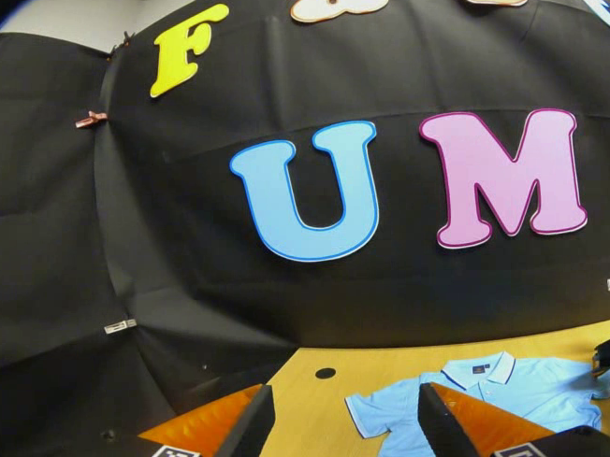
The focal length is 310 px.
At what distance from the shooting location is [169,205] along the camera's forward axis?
2.514ft

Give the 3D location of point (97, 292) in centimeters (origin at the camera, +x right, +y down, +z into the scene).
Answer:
(-57.3, 17.7, 65.8)

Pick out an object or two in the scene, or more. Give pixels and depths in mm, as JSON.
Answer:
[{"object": "table", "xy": [309, 453], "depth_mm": 386}]

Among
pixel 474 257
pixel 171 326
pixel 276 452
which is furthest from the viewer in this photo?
pixel 171 326

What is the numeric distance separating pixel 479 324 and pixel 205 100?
94.0cm

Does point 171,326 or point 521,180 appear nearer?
point 521,180

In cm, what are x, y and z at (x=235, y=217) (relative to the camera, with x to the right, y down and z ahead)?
(-17.0, -3.3, 71.5)

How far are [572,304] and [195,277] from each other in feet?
3.309

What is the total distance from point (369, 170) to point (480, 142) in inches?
9.35

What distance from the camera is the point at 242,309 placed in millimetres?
791

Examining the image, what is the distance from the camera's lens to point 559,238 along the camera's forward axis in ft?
1.574

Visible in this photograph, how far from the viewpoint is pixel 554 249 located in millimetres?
491

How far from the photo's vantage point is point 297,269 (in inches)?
27.71

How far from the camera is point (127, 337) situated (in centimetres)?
69.0

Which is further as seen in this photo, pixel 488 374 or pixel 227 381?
pixel 227 381

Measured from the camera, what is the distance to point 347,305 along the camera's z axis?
70.3 centimetres

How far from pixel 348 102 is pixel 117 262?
29.58 inches

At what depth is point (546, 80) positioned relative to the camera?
40.6 centimetres
